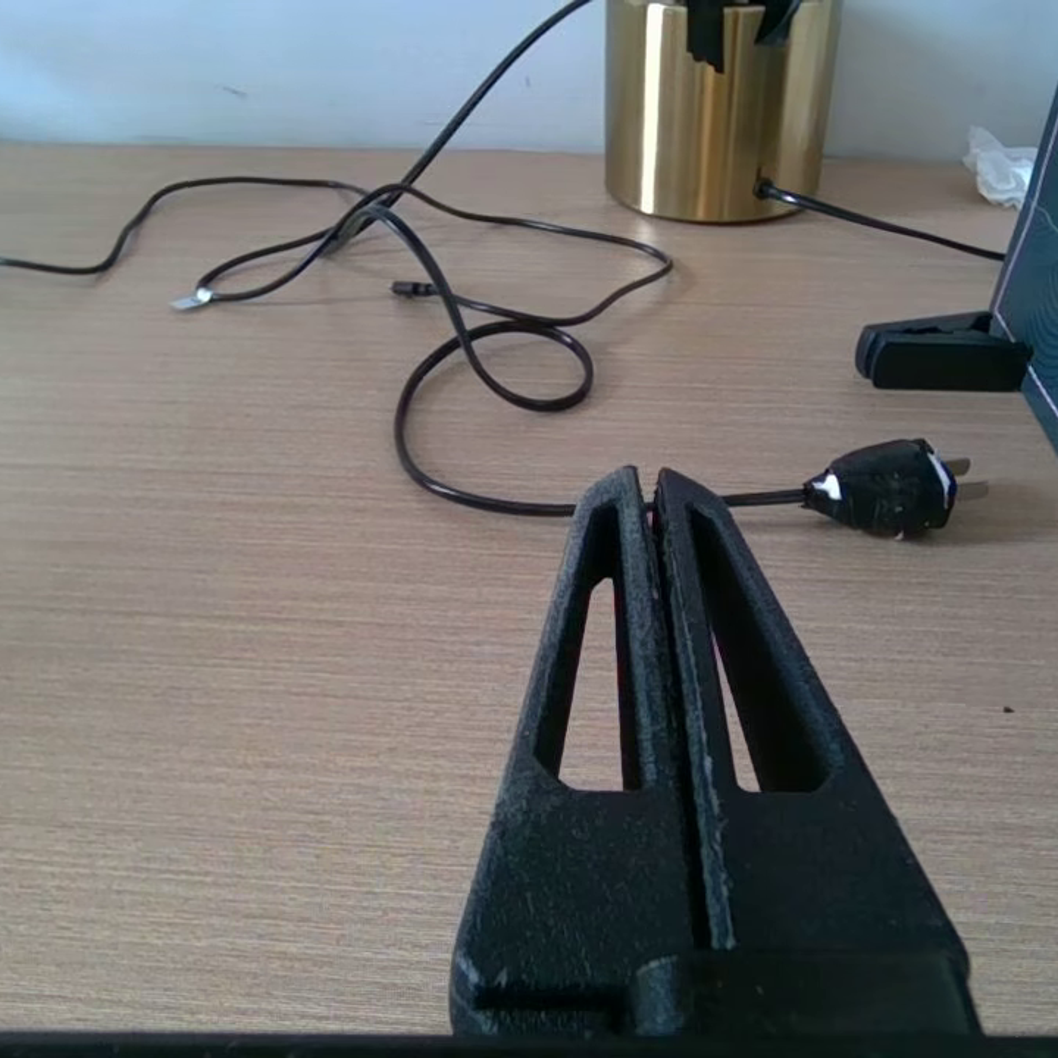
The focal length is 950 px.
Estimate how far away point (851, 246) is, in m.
0.471
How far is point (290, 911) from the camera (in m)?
0.203
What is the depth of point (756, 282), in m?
0.439
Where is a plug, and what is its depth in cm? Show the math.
Pixel: (880, 490)
Endpoints: (813, 509), (963, 475)
Size in the image = sqrt((963 - 813)**2 + (509 - 475)**2) = 154 px
Real size ~ 4.9 cm
Distance = focal length * real size / size in the image = 950 * 4.9 / 154 = 30.2 cm
